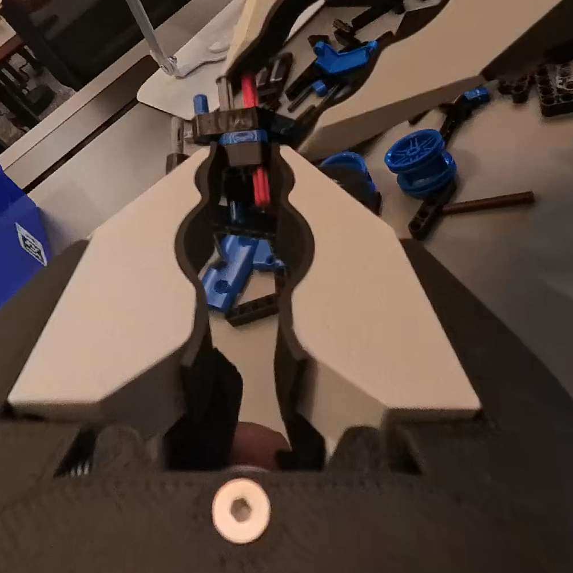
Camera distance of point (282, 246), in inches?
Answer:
Around 4.2 inches.
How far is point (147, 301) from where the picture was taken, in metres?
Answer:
Looks like 0.080 metres.
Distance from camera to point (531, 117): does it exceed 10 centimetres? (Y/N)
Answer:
Y
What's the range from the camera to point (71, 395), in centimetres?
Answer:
Its depth is about 6.7 centimetres.
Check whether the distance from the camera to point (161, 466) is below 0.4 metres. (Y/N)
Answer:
Y
